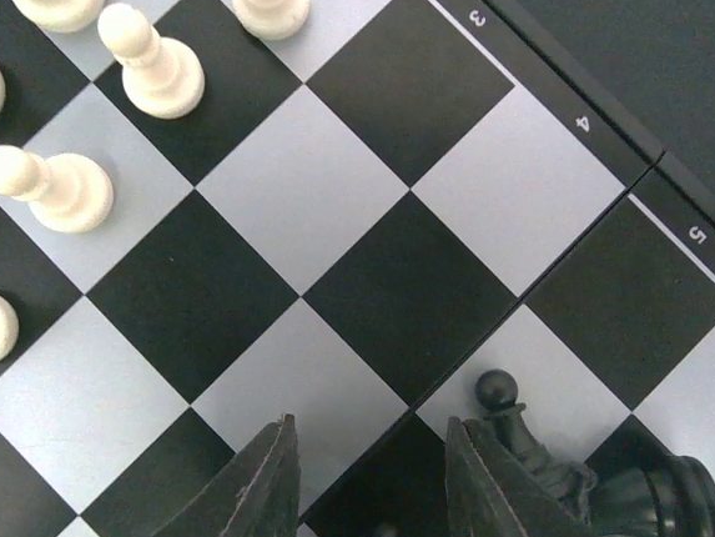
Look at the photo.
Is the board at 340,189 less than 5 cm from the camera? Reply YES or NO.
NO
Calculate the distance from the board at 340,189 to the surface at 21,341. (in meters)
About 0.072 m, straight-line.
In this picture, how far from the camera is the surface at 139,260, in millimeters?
The depth is 100 mm.
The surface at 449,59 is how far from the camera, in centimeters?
Approximately 10.3 cm.
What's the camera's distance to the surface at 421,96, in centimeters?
Somewhere near 10.3 cm.
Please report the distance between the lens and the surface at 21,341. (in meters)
Maybe 0.099 m.
